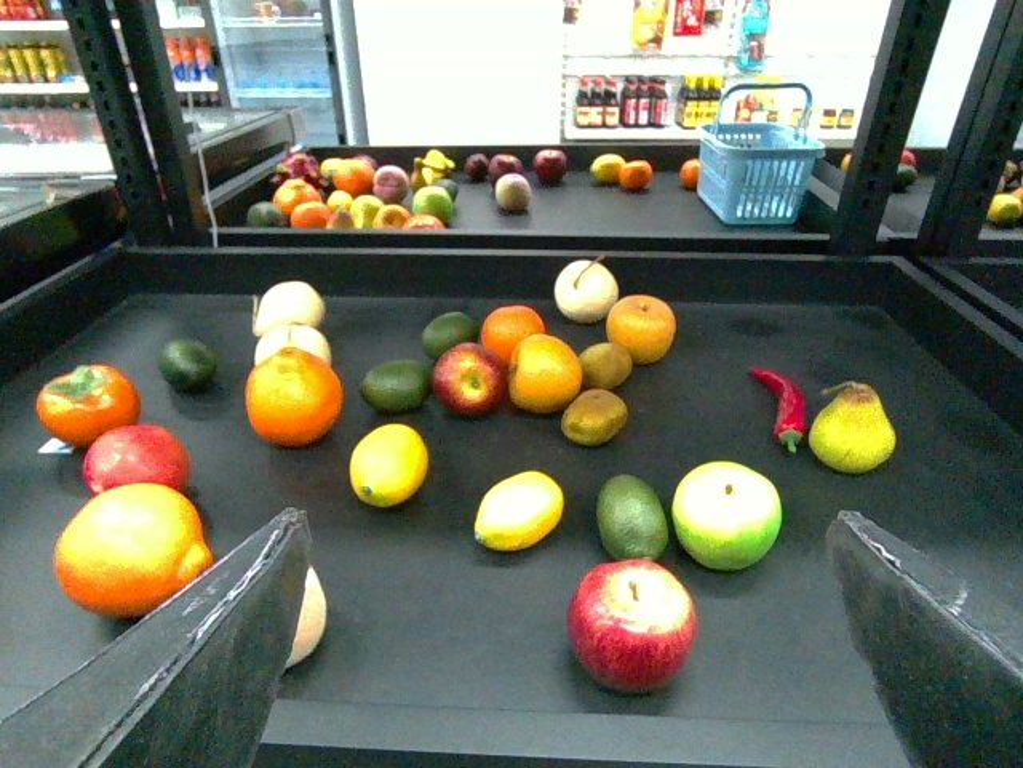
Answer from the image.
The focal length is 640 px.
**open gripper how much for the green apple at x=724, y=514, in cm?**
approx. 8.8 centimeters

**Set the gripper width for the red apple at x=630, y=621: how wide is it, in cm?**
approx. 8.3 centimeters

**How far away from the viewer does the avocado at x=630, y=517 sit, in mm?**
approx. 524 millimeters

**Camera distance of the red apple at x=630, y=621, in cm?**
approx. 40.4 centimeters

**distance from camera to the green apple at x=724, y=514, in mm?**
approx. 506 millimeters

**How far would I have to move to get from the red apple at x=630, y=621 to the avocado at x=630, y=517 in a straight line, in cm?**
approx. 13.0 centimeters

